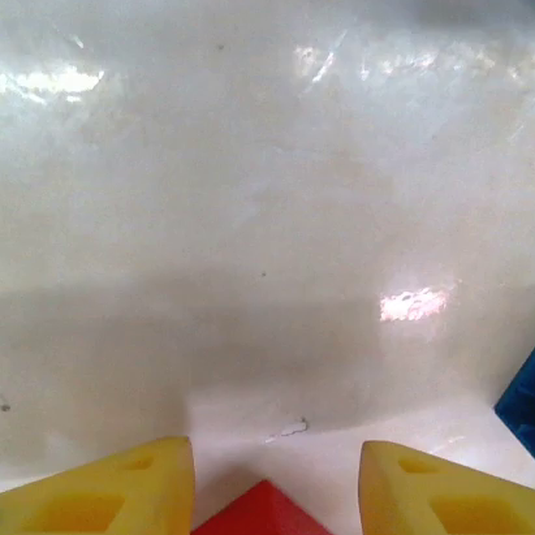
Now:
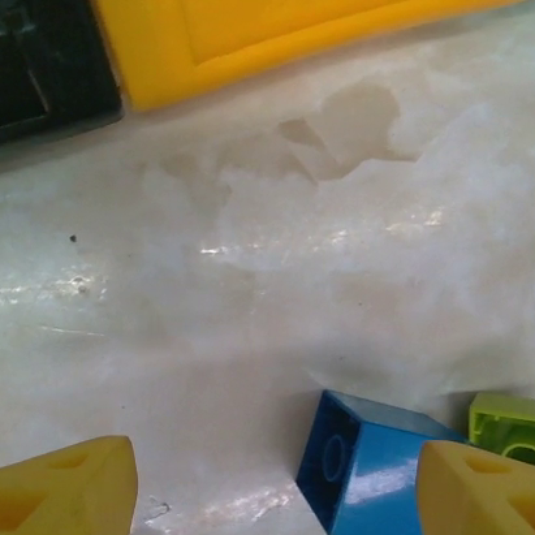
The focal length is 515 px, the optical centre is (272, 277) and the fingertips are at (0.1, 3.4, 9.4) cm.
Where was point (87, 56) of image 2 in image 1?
out of view
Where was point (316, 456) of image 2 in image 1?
out of view
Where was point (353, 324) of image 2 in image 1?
out of view
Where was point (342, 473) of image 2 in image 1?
out of view
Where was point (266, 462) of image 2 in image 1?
[460, 379]
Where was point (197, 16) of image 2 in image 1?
out of view
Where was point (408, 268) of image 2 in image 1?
out of view
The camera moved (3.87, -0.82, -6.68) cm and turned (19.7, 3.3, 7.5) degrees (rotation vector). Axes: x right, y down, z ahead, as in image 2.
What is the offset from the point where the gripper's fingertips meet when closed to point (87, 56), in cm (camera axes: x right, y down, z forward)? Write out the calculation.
In image 1: out of view, so can't triangulate
Depth ≈ 10.0 cm
Right of the camera = (x − centre x) × depth / focal length = (87 − 272) × 10.0 / 515 = -3.6 cm
Down from the camera = (y − centre y) × depth / focal length = (56 − 277) × 10.0 / 515 = -4.3 cm
Offset = (right, down, depth) − fingertips = (-3.6, -4.3, 10.0) − (0.1, 3.4, 9.4) = (-3.7, -7.7, 0.6) cm
Between the fingers? no
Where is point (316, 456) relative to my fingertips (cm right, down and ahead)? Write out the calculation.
In image 1: out of view, so can't triangulate
Depth ≈ 15.8 cm
Right of the camera = (x − centre x) × depth / focal length = (316 − 272) × 15.8 / 515 = 1.3 cm
Down from the camera = (y − centre y) × depth / focal length = (456 − 277) × 15.8 / 515 = 5.5 cm
Offset = (right, down, depth) − fingertips = (1.3, 5.5, 15.8) − (0.1, 3.4, 9.4) = (1.2, 2.1, 6.4) cm
Between the fingers? no
